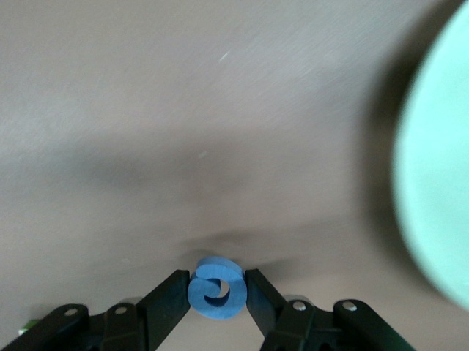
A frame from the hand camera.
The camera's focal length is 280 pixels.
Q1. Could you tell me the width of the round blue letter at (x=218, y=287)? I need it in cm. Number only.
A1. 2.9

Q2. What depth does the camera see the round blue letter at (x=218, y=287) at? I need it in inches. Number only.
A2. 5.6

